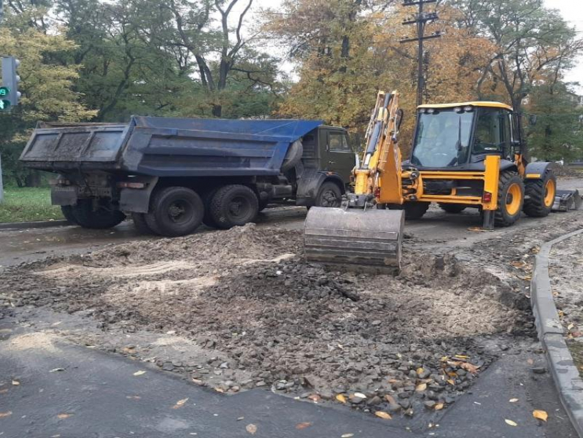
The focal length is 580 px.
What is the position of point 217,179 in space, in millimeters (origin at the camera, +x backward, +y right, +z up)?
(-12578, -1616, 857)

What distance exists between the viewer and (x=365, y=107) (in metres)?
25.8

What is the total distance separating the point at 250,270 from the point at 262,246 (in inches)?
74.9

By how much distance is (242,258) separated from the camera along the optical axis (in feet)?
27.1

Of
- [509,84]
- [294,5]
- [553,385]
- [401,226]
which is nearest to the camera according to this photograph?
[553,385]

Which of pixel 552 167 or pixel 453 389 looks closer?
pixel 453 389

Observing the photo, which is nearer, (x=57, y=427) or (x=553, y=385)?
(x=57, y=427)

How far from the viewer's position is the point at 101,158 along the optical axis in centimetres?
1066

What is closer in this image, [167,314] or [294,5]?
[167,314]

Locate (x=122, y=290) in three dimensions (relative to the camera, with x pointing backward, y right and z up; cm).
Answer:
(-666, -194, -82)

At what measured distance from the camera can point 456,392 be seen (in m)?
4.07

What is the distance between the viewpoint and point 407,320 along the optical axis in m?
5.58

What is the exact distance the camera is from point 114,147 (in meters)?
10.7

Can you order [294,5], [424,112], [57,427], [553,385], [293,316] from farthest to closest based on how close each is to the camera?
[294,5] > [424,112] > [293,316] > [553,385] > [57,427]

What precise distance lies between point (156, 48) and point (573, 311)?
29.9 metres

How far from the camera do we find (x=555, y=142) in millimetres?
40125

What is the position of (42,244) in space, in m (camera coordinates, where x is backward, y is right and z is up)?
(-10.60, -4.55, -0.46)

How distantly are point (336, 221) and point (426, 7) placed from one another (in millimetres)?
29942

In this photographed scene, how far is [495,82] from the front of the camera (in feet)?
130

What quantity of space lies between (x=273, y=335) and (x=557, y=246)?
261 inches

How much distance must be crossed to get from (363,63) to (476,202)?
1531cm

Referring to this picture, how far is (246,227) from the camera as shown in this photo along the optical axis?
953cm

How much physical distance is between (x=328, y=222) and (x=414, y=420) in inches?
152
